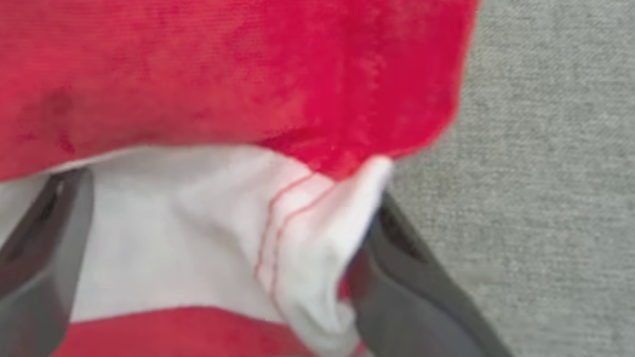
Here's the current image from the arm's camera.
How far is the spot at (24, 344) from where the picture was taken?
The depth is 7.4 centimeters.
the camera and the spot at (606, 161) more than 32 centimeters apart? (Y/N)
N.
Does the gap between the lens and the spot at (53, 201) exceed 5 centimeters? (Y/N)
Y.
